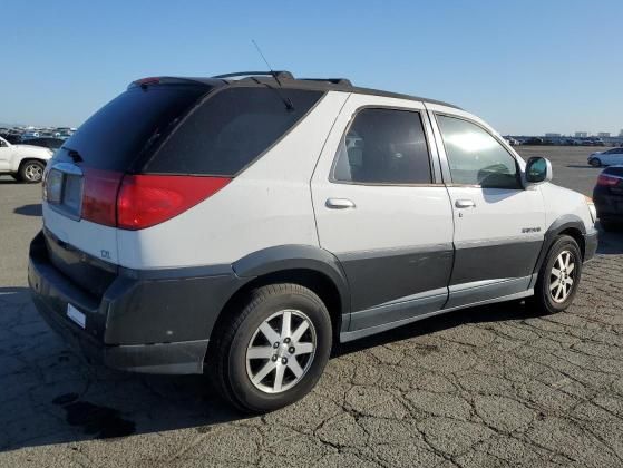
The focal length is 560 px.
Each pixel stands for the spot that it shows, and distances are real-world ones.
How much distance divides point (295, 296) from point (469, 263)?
156 cm

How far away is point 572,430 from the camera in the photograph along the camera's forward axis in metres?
3.01

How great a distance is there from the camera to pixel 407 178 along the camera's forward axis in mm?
3656

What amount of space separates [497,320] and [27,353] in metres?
3.66

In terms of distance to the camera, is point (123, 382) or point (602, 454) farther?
point (123, 382)

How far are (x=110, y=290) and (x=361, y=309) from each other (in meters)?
1.48

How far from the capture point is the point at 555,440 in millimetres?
2910

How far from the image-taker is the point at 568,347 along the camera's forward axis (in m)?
4.22

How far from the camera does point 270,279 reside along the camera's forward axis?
303 centimetres

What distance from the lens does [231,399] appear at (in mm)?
2985

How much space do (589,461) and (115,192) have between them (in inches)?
104

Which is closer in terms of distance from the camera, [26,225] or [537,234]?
[537,234]

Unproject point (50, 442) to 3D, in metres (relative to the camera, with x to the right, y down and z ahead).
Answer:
(-1.29, 1.04, 2.80)

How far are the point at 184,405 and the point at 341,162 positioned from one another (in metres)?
1.67

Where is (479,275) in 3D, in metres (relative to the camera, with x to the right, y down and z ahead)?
(1.24, 0.31, 4.15)

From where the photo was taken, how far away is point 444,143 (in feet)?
12.9

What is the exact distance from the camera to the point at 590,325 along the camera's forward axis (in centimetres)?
471

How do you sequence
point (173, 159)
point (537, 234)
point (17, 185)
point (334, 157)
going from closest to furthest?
point (173, 159) → point (334, 157) → point (537, 234) → point (17, 185)

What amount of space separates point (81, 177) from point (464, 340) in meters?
2.95

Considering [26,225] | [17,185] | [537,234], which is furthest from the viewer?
[17,185]

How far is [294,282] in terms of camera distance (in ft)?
10.4

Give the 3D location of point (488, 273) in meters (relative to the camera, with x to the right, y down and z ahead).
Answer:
(1.33, 0.30, 4.21)

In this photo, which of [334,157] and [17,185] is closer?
[334,157]
